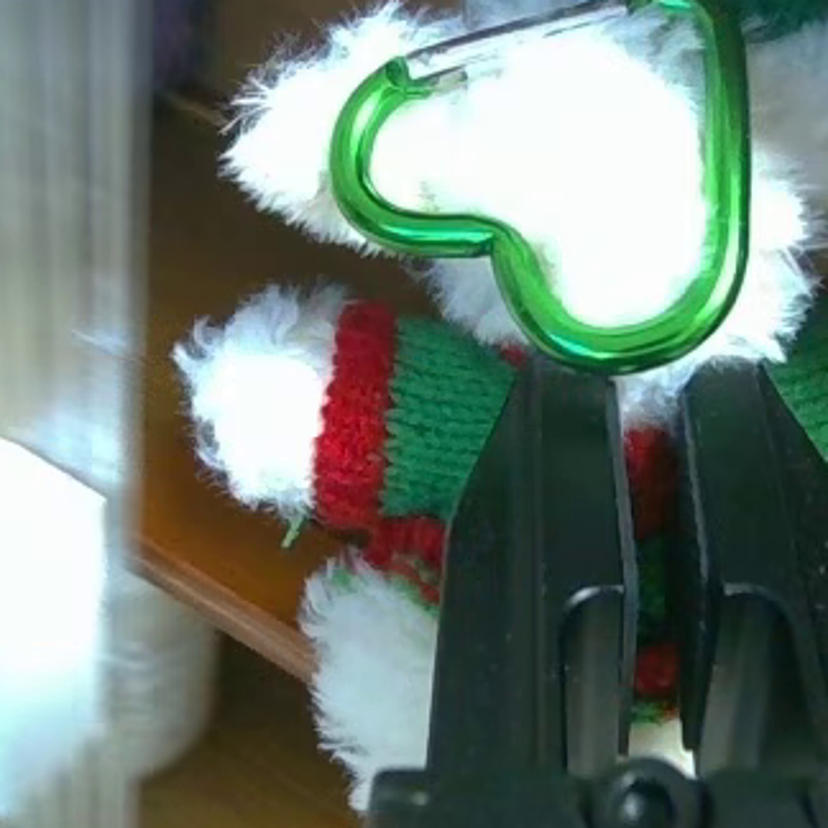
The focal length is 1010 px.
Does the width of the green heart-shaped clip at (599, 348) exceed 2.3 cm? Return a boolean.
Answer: true
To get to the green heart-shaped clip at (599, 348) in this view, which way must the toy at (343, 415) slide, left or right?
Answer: right
